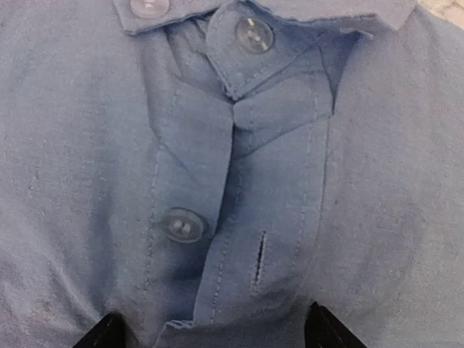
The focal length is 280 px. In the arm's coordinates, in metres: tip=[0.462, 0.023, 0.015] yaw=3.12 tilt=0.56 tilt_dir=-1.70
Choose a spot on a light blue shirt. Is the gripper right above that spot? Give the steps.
Light blue shirt: at (55, 148)
Spot straight below the gripper: (213, 329)
Error right in the image: about -0.058 m
Error up in the image: about 0.067 m
Image right, in the arm's axes = (cos(yaw), sin(yaw)) = (cos(3.12), sin(3.12)) = (-1.000, 0.022)
Image up, in the arm's axes = (-sin(yaw), cos(yaw)) = (-0.022, -1.000)
Move = error right * image right + error up * image up = -0.058 * (-1.000, 0.022) + 0.067 * (-0.022, -1.000) = (0.057, -0.068) m
New position = tip + move = (0.462, 0.023) + (0.057, -0.068) = (0.519, -0.045) m
Length of the move = sqrt(0.057^2 + (-0.068)^2) = 0.089 m
Lined up (within 0.02 m)? 0.089 >= 0.02, so no
